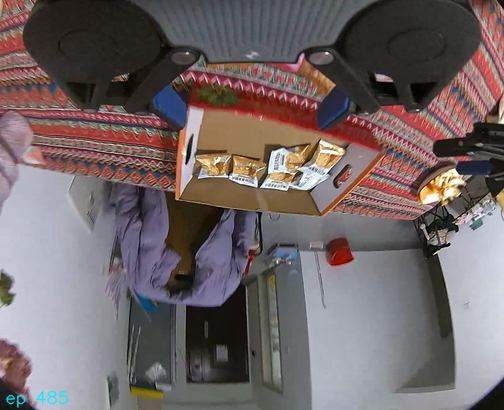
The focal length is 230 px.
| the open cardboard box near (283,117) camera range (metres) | 0.31 |
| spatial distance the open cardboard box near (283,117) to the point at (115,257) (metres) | 1.79 |
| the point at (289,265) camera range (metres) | 2.96 |
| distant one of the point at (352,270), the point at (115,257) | point at (352,270) |
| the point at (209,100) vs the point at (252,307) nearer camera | point at (209,100) |
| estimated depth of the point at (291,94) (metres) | 0.34 |
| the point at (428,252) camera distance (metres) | 1.79 |
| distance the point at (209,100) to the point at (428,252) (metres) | 2.53 |
